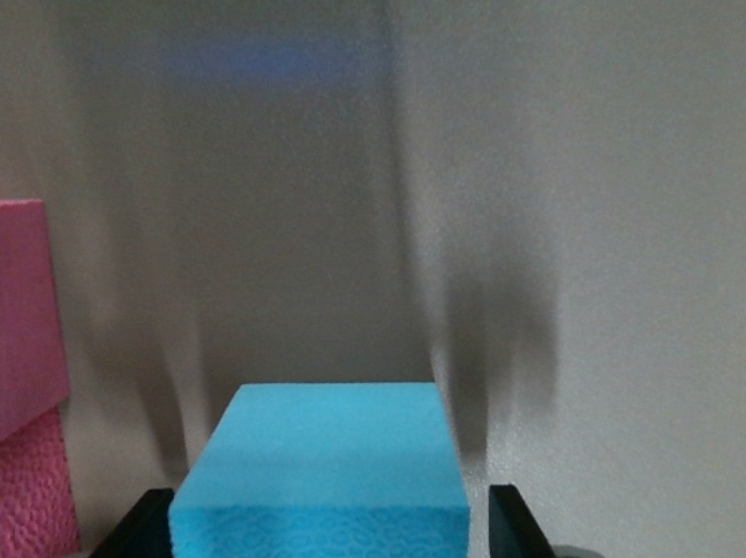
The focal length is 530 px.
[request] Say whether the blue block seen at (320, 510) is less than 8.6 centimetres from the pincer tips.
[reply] yes
